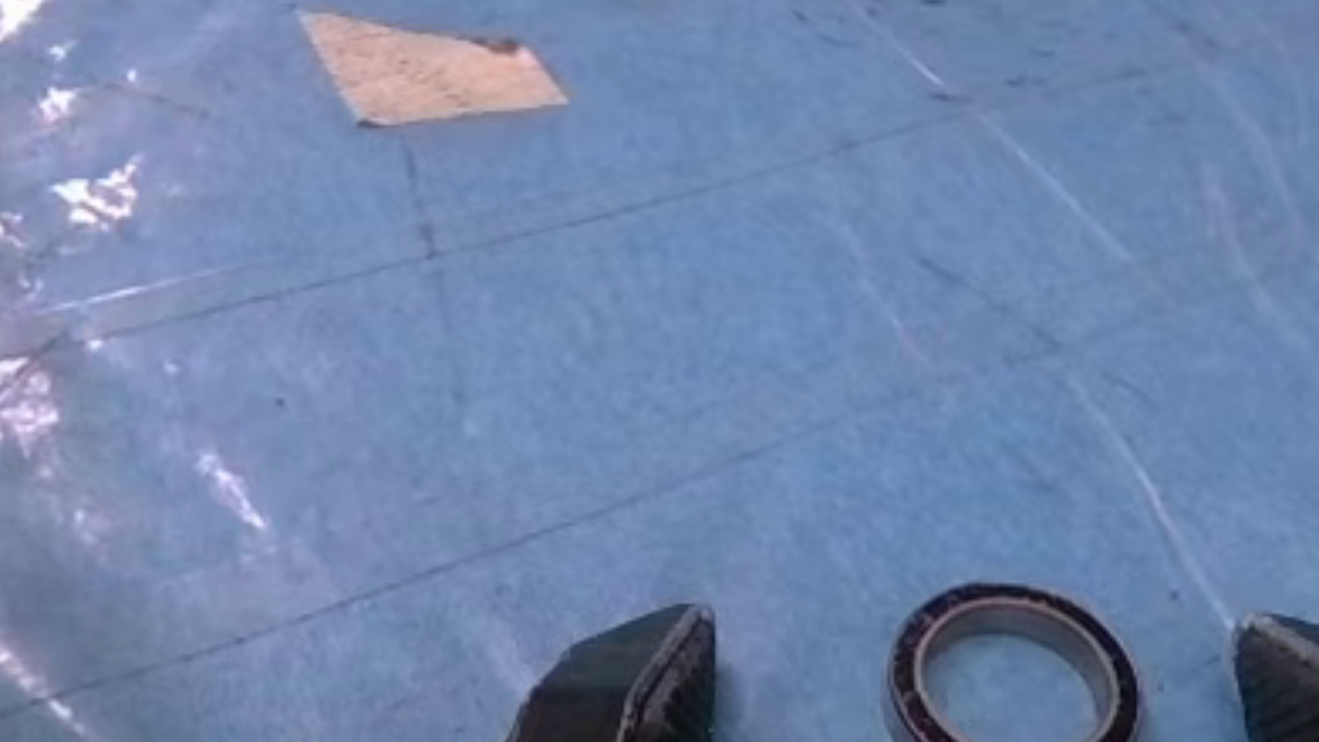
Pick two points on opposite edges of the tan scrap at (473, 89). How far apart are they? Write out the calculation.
True size ≈ 3.0 cm
Opposite edges: (321, 64), (560, 104)
Size in pixels = √((560 - 321)² + (104 - 64)²) = 242 px
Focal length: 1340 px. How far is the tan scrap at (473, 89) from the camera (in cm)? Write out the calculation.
Distance = focal length × true size / size in pixels = 1340 × 3.0 / 242 = 16.6 cm
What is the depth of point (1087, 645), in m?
0.107
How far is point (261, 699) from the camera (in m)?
0.099
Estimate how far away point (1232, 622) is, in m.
0.115
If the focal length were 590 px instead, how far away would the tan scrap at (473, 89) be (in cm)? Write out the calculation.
Distance = focal length × true size / size in pixels = 590 × 3.0 / 242 = 7.3 cm
